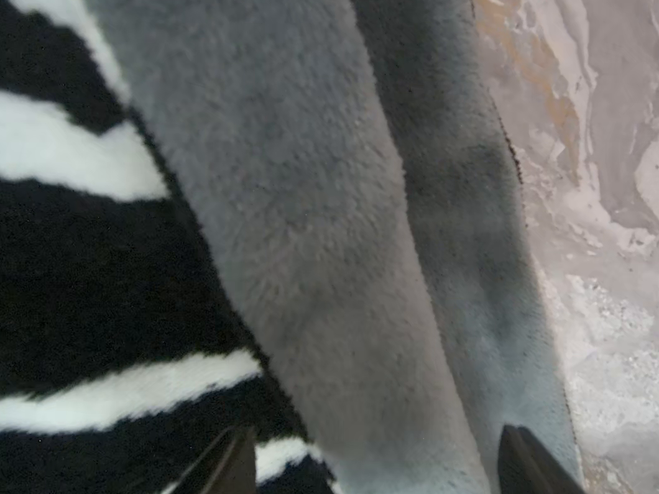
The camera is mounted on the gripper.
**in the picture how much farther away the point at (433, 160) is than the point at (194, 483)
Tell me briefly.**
Close to 1.3 in.

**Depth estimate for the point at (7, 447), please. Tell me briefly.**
Maybe 4.4 in.

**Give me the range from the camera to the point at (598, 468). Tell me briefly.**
6.5 in from the camera.

